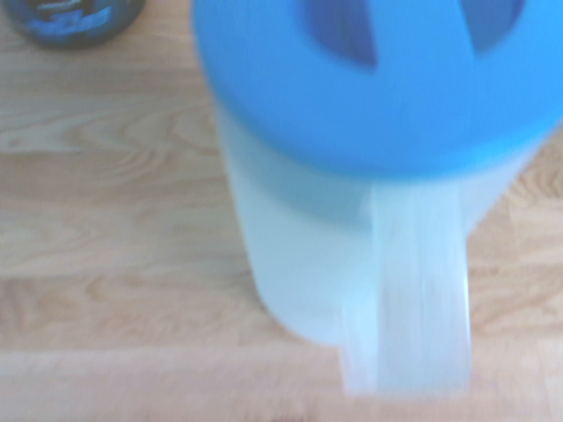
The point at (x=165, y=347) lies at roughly 0.359 meters from the camera.
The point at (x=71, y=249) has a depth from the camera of 0.389 meters.
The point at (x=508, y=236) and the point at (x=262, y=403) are 0.212 meters apart.
